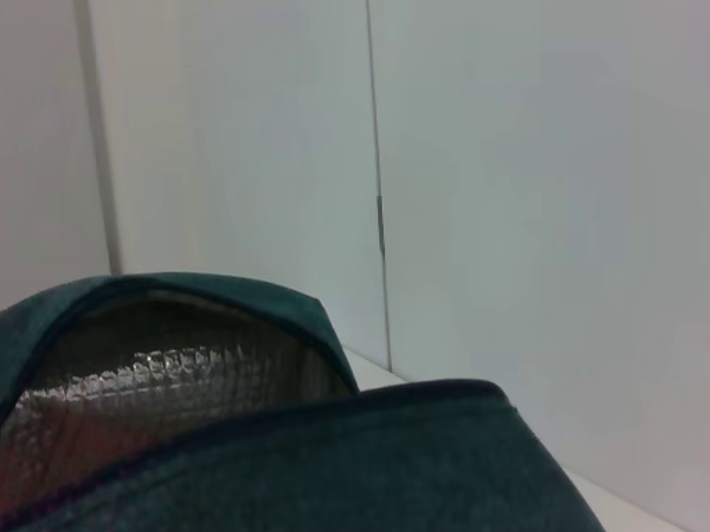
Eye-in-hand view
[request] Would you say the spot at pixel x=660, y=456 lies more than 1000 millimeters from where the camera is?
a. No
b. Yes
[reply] a
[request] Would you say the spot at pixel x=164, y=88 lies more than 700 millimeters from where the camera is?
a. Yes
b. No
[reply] a
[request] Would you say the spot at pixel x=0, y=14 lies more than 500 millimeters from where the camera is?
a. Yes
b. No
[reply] a
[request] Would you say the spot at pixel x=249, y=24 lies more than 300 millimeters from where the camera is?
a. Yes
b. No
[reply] a
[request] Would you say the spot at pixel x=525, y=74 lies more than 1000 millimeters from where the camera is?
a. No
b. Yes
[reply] a
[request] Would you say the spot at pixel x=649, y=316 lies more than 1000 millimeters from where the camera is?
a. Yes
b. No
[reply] b
